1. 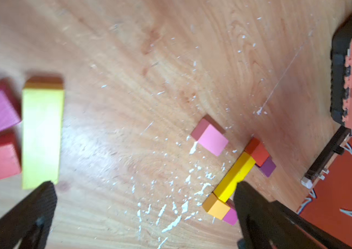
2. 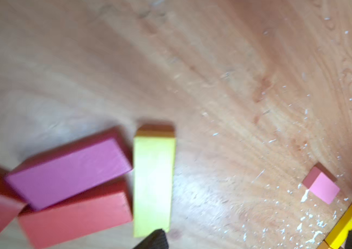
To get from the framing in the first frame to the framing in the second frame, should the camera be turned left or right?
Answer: left
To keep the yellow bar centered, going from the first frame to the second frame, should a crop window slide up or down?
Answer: down
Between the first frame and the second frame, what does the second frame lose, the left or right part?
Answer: right
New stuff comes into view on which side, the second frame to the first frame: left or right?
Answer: right
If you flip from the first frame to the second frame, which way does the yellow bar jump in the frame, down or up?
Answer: down
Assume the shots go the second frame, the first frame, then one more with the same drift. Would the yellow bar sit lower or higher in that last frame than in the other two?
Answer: higher
